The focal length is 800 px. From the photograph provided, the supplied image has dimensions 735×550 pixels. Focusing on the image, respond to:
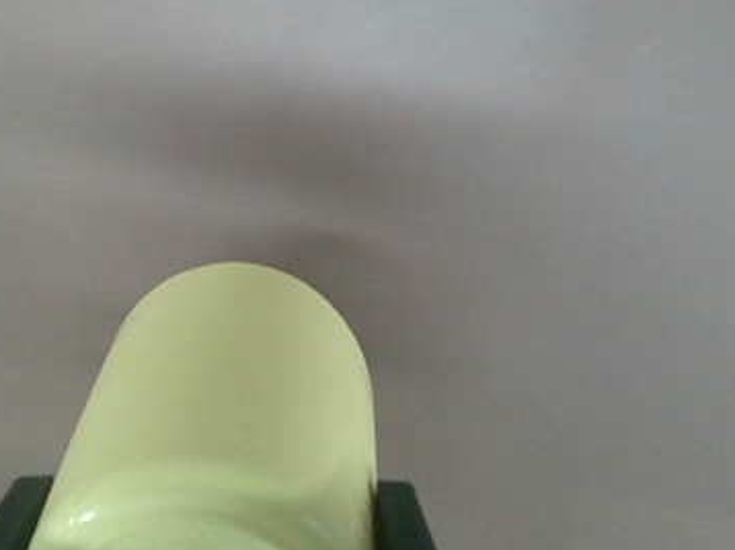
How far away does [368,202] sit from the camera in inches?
12.41

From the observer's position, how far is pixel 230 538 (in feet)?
0.381

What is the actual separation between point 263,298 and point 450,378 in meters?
0.176

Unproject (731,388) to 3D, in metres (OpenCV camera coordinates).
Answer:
(0.145, 0.045, 0.341)

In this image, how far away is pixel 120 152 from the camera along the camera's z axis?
30.6 cm

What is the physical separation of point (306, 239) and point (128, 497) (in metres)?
0.207

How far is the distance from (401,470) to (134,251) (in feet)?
0.477

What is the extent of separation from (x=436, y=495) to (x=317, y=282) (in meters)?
0.106

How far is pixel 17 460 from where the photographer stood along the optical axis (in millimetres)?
338

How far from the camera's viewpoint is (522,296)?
328mm

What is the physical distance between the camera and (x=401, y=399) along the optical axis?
337mm

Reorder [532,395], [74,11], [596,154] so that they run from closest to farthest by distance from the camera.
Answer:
[74,11] < [596,154] < [532,395]

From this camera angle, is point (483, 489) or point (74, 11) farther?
point (483, 489)

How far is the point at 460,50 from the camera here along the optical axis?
11.89 inches

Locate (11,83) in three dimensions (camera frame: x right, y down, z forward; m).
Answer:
(-0.141, -0.076, 0.297)

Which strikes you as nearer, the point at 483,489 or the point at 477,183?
the point at 477,183

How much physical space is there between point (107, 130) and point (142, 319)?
156mm

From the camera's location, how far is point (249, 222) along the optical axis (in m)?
0.316

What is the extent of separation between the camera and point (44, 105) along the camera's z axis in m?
0.300

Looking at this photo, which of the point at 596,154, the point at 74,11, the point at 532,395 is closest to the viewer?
the point at 74,11

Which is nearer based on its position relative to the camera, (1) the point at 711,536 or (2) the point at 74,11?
(2) the point at 74,11

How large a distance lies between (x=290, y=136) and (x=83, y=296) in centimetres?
10.9

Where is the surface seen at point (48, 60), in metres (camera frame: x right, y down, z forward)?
(-0.125, -0.084, 0.296)
